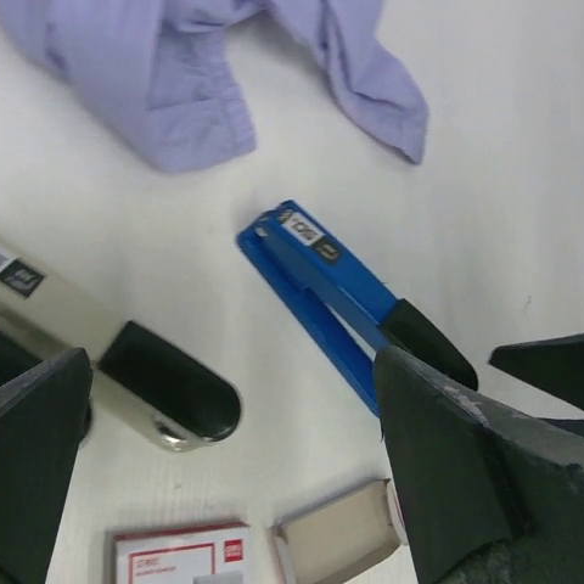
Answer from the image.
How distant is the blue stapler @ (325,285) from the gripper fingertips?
Roughly 14.2 centimeters.
